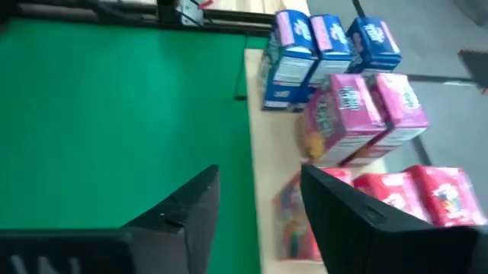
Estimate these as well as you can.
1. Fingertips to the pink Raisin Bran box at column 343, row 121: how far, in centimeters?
about 16.3 cm
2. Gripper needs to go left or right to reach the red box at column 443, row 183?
right
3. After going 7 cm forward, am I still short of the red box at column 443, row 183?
yep
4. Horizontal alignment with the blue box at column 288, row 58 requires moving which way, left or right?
right
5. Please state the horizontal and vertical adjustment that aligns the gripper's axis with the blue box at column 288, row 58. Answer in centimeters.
4.0 cm to the right; 4.0 cm up
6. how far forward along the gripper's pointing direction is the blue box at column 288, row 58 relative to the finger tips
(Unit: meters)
about 0.194 m
